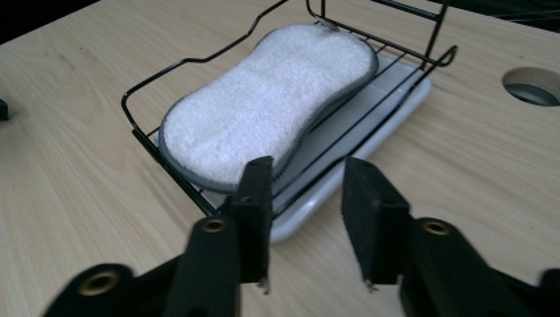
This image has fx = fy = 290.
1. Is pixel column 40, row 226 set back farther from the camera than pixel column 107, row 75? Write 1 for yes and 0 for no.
0
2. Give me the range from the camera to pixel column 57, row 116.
285 mm
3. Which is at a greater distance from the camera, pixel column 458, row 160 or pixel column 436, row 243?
pixel column 458, row 160
